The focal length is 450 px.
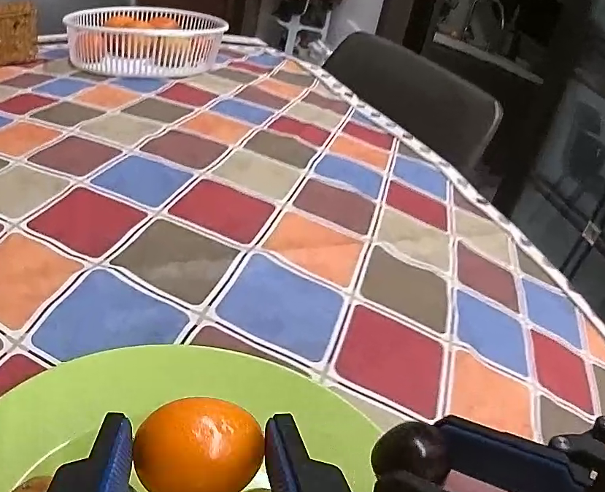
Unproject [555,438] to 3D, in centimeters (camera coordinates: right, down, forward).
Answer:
(8.8, 5.8, 12.3)

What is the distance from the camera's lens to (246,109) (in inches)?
21.62

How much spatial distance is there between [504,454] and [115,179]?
0.334 metres

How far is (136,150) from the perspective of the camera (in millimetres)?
392

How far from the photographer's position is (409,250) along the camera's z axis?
1.226 feet

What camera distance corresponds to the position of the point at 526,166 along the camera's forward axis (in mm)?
1326

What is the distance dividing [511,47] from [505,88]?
0.787m

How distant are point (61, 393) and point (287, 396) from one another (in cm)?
10.3

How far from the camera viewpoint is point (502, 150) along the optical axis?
7.429 feet

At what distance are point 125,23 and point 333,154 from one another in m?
0.436

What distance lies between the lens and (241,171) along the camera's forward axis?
0.403 m

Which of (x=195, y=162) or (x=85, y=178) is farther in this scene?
(x=195, y=162)

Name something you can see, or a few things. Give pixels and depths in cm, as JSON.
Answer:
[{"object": "orange", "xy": [200, 462], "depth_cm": 10.0}, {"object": "dark fruit", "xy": [408, 452], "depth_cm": 12.1}]

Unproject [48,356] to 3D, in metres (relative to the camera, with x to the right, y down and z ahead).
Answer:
(-0.127, 0.054, 0.195)

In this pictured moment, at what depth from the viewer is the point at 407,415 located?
233mm

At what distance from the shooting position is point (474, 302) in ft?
1.124

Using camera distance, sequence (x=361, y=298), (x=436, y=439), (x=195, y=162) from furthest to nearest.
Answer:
(x=195, y=162) > (x=361, y=298) > (x=436, y=439)

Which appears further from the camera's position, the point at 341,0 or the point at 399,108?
the point at 341,0
